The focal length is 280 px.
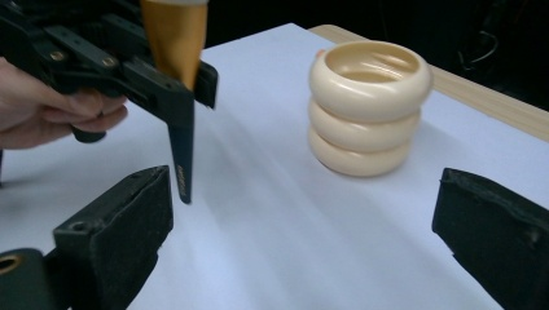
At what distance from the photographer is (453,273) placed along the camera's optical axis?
0.20 m

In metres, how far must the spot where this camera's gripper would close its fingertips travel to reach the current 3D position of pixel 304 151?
0.20

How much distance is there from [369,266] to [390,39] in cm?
137.9

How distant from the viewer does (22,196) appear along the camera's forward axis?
28.8cm

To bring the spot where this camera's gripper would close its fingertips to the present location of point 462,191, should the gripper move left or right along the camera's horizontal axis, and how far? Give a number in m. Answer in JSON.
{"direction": "right", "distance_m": 0.042}

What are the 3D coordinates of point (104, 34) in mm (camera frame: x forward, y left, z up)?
(180, 109, 78)

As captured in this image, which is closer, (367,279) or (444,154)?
(367,279)

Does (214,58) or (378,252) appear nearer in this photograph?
(378,252)

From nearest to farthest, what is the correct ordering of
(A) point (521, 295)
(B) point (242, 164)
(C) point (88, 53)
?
1. (A) point (521, 295)
2. (C) point (88, 53)
3. (B) point (242, 164)

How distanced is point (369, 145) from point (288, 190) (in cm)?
8.5

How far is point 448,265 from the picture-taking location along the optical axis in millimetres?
207

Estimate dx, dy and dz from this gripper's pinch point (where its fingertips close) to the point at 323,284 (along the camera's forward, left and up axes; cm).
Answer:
(9.2, -2.7, -8.8)

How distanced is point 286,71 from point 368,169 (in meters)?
0.23

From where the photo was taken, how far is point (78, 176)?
304mm

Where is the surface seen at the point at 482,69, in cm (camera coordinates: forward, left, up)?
(134.3, -100.2, 41.4)

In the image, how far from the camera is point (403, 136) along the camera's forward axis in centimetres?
24.4

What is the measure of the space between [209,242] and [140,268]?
17.8cm

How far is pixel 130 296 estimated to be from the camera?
61 mm

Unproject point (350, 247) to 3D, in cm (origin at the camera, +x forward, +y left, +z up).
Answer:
(22.3, -6.1, -7.4)

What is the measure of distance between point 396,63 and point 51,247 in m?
0.35

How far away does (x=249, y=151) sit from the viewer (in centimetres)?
31.2

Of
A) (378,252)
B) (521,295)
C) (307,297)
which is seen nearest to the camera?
(521,295)

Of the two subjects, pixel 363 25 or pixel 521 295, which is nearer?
pixel 521 295

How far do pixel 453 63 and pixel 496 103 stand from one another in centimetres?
109.3

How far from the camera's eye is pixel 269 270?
0.21m

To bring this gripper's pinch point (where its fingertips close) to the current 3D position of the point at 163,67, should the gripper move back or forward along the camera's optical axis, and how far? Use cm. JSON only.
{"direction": "forward", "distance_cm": 3.9}

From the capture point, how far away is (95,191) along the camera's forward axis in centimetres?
28.6
